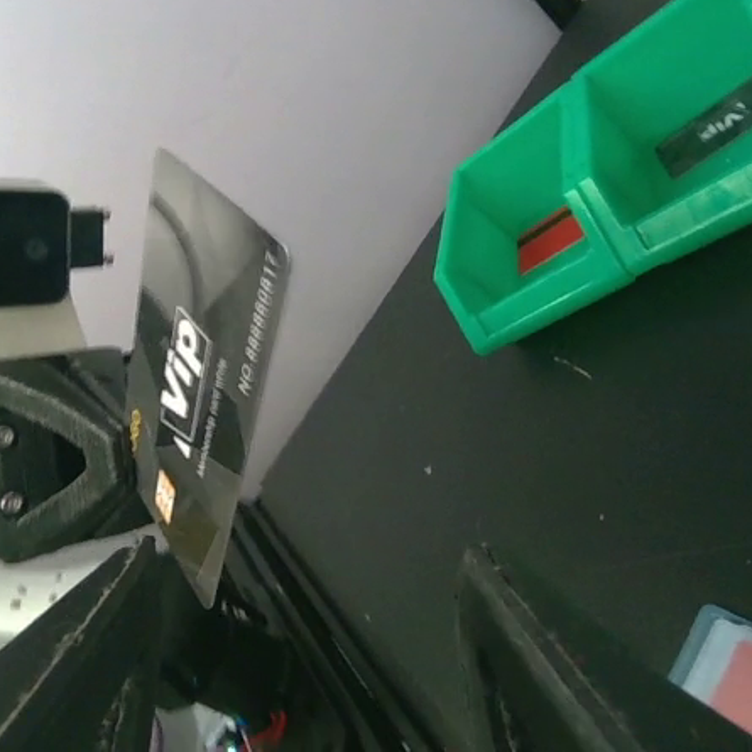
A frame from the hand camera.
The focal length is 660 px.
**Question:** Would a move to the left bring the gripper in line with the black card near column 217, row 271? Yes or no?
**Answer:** Yes.

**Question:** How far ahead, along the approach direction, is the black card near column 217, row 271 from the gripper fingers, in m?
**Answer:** 0.041 m.

